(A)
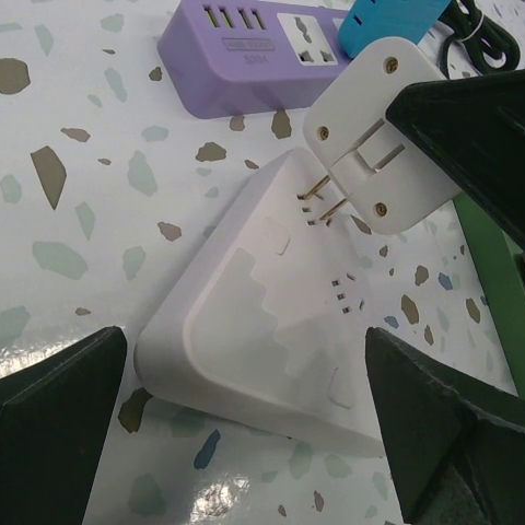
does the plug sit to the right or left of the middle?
Right.
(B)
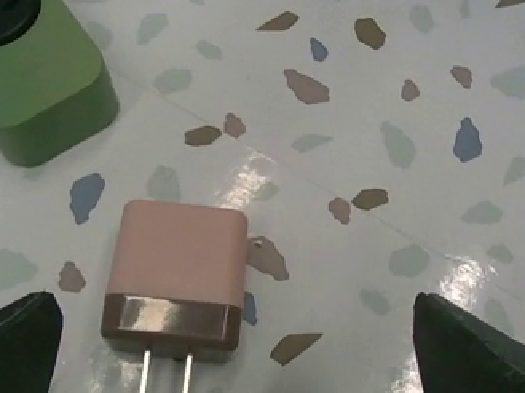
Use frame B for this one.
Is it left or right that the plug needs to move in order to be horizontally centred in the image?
Right.
